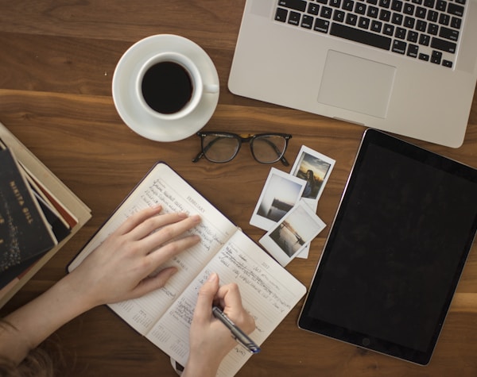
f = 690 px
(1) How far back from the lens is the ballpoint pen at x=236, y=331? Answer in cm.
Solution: 97.9 cm
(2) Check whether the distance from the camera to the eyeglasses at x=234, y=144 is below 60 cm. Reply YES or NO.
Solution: NO
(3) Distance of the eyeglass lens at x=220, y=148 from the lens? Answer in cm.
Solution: 103.5 cm
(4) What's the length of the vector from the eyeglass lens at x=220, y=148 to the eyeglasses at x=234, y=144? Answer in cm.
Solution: 2.2 cm
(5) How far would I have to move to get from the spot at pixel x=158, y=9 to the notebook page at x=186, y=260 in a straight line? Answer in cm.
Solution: 37.7 cm
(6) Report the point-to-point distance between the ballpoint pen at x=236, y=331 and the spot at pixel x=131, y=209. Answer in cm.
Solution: 23.7 cm
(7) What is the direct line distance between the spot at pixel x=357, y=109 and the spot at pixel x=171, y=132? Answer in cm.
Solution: 29.1 cm
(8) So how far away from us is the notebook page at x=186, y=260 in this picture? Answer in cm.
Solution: 103.4 cm
